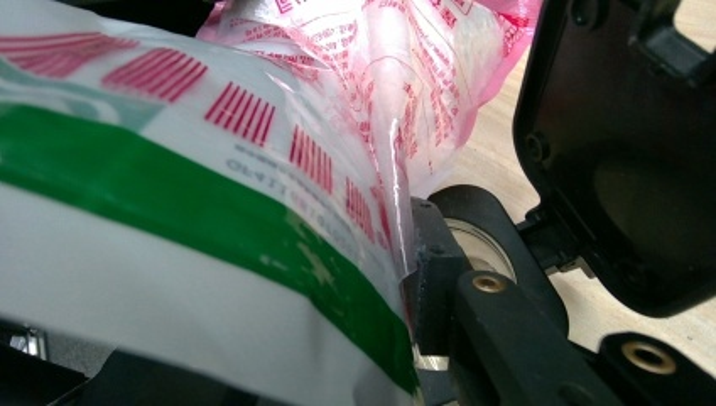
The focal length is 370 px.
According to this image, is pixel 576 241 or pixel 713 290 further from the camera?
pixel 576 241

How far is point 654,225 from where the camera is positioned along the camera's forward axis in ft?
0.283

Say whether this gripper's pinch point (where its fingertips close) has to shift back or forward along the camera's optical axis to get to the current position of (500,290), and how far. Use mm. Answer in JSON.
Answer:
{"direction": "back", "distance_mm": 42}

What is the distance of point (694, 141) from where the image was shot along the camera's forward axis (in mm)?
69

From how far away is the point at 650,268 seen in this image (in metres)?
0.092

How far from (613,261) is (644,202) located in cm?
2.6

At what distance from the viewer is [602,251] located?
0.110 meters

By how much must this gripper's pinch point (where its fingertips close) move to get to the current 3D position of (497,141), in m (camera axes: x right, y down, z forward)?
(0.086, -0.048, 0.136)

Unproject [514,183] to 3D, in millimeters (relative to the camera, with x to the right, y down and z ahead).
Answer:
(99, -12, 231)

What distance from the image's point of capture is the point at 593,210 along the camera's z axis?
107mm

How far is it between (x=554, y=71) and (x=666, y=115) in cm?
3.7

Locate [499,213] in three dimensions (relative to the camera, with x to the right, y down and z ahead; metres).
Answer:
(0.054, 0.004, 0.140)

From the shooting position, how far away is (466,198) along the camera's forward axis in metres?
0.147

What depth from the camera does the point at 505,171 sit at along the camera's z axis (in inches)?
9.32

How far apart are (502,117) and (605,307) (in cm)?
13.6

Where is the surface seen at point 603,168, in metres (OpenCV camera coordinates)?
(0.065, -0.009, 0.097)

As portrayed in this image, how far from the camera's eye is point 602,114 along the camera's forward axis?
0.297 ft

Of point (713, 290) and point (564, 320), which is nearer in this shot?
point (713, 290)

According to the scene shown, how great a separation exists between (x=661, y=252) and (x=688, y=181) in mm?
22

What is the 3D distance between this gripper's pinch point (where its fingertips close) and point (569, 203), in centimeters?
6.1

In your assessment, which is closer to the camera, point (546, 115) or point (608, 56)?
point (608, 56)

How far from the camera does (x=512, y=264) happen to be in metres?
0.130

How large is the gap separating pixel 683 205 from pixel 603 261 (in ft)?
0.124

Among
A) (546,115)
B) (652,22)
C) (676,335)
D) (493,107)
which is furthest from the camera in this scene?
(493,107)

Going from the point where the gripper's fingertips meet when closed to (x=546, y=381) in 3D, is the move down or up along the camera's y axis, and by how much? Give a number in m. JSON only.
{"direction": "down", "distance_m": 0.018}

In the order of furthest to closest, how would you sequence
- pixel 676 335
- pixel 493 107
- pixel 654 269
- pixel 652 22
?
pixel 493 107
pixel 676 335
pixel 654 269
pixel 652 22
